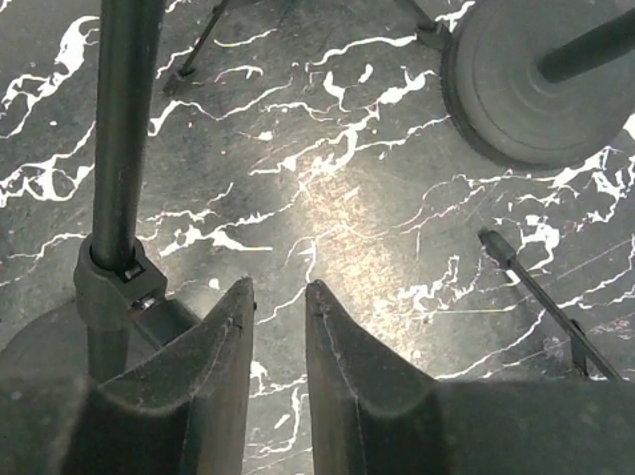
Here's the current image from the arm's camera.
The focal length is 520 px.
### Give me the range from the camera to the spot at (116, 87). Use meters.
0.103 metres

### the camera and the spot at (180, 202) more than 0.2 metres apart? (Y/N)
Y

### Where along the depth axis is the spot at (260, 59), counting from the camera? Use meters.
0.296 metres

